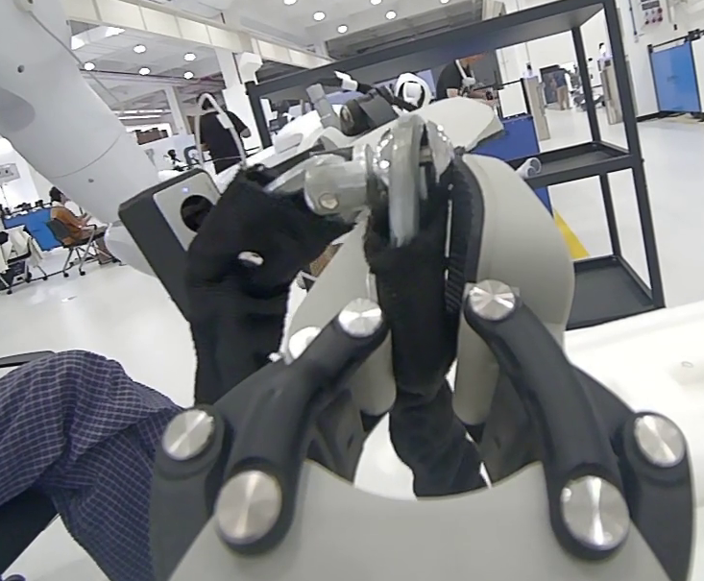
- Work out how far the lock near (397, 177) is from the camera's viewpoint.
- 102 millimetres
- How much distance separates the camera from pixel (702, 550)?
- 302 millimetres
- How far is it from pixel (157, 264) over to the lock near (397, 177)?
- 159 millimetres
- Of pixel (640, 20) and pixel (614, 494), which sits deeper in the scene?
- pixel (640, 20)
